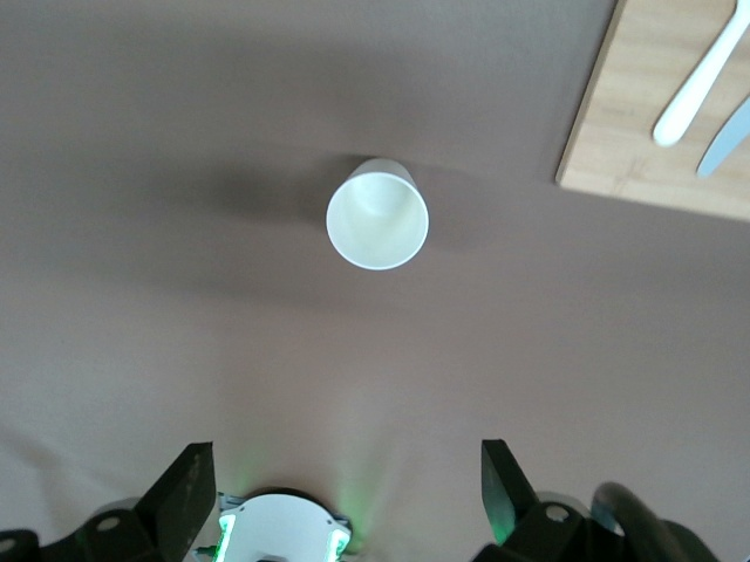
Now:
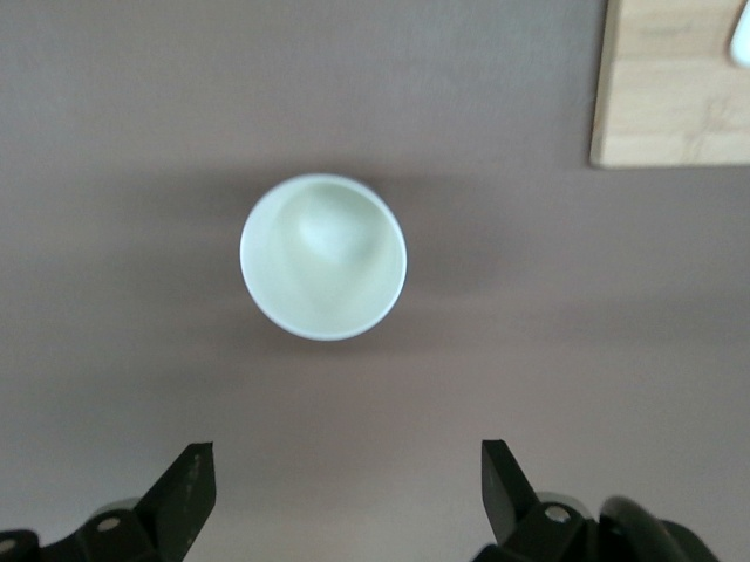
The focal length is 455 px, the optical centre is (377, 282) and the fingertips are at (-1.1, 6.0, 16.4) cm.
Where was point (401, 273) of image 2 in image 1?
[423, 233]
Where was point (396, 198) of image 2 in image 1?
[422, 179]
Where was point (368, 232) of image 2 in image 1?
[398, 200]
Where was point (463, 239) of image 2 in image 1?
[461, 214]
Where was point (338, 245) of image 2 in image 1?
[376, 205]
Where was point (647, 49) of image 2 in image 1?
[604, 119]
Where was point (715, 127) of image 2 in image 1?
[635, 176]
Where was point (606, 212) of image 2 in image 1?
[557, 214]
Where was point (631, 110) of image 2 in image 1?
[585, 155]
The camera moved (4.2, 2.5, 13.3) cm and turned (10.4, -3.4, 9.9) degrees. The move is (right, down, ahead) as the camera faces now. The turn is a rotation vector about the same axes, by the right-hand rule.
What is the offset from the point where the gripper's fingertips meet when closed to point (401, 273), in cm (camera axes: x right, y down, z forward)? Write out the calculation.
In image 1: (423, 233)
Lens distortion: small
With the camera's turn undone = (423, 233) rotated by (-10.4, 3.4, -9.9) degrees = (448, 306)
Parallax in x = 448 - 401 = 47 px
Pixels from centre = 448 - 377 = 71 px
Depth = (focal length · move right - pixels from centre · move ahead) / parallax = (455 · 4.2 - 71 · 13.3) / 47 = (1911 - 944.3) / 47 = 966.7 / 47 = 20.6 cm
Right of the camera = (x - centre x) · depth / focal length = (401 - 377) · 20.6 / 455 = 1.1 cm
Down from the camera = (y - centre y) · depth / focal length = (273 - 282) · 20.6 / 455 = -0.4 cm
From the fingertips = (right, down, depth) - fingertips = (1.1, -0.4, 20.6) - (-1.1, 6.0, 16.4) = (2.2, -6.4, 4.2) cm
Between the fingers? no
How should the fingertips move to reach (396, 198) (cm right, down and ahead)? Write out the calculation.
In image 1: (422, 179)
Lens distortion: small
With the camera's turn undone = (422, 179) rotated by (-10.4, 3.4, -9.9) degrees = (437, 254)
Parallax in y = 254 - 198 = 56 px
Pixels from centre = 254 - 282 = -28 px
Depth = (focal length · move down - pixels from centre · move ahead) / parallax = (455 · 2.5 - (-28) · 13.3) / 56 = (1137.5 - (-372.4)) / 56 = 1509.9 / 56 = 27.0 cm
Right of the camera = (x - centre x) · depth / focal length = (396 - 377) · 27.0 / 455 = 1.1 cm
Down from the camera = (y - centre y) · depth / focal length = (198 - 282) · 27.0 / 455 = -5.0 cm
From the fingertips = (right, down, depth) - fingertips = (1.1, -5.0, 27.0) - (-1.1, 6.0, 16.4) = (2.2, -11.0, 10.6) cm
Between the fingers? no
